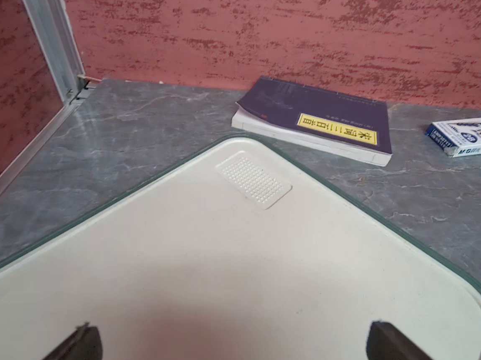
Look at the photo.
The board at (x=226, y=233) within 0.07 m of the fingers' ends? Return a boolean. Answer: false
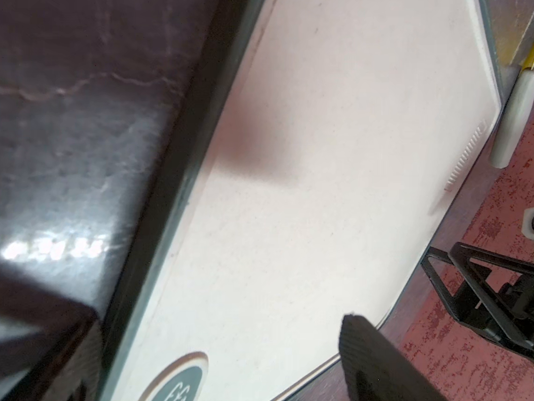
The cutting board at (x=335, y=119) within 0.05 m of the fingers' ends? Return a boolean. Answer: false
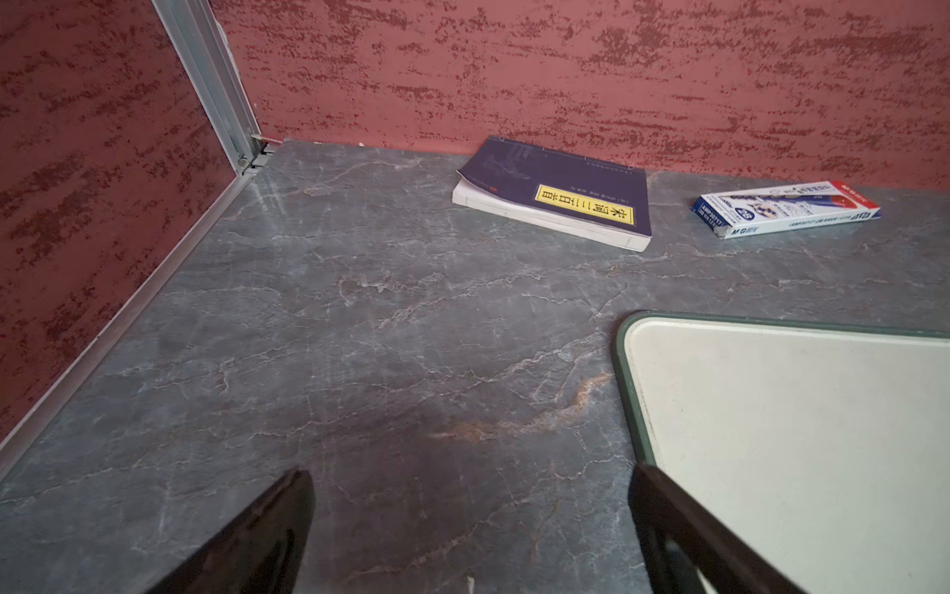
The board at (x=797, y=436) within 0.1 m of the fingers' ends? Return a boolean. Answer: false
